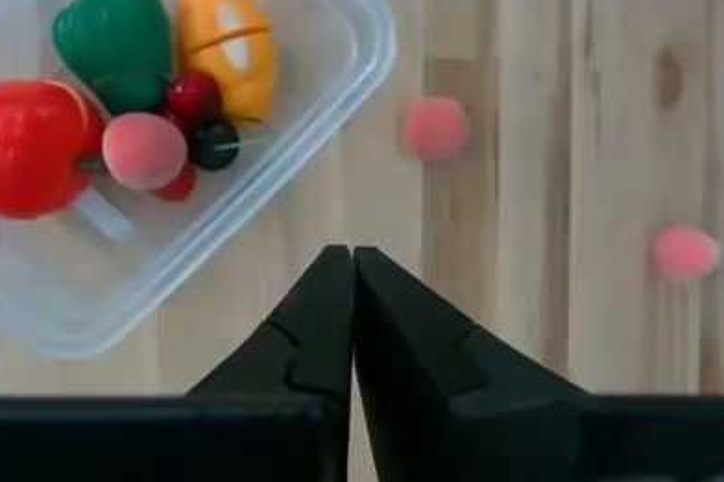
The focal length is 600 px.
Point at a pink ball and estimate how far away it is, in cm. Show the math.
Position in the image: (144, 146)
Opposite edges: (102, 152), (187, 152)
Span in the image = 187 - 102 = 85 px
Real span ~ 3.3 cm
Depth = focal length * real span / span in the image = 600 * 3.3 / 85 = 23.3 cm
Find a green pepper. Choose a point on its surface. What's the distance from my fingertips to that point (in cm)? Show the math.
Where the fingertips would meet: at (362, 278), depth ~ 11.0 cm
Green pepper: at (111, 28), depth ~ 24.1 cm
Forward = object depth - fingertip depth = 24.1 - 11.0 = 13.1 cm
Right of the fingertips ~ -8.9 cm
Down from the fingertips ~ -7.8 cm
Total distance = sqrt(forward**2 + right**2 + down**2) = sqrt(13.1**2 + (-8.9)**2 + (-7.8)**2) = 17.7 cm
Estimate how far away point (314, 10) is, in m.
0.300
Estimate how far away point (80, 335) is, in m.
0.278
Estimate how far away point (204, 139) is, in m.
0.261
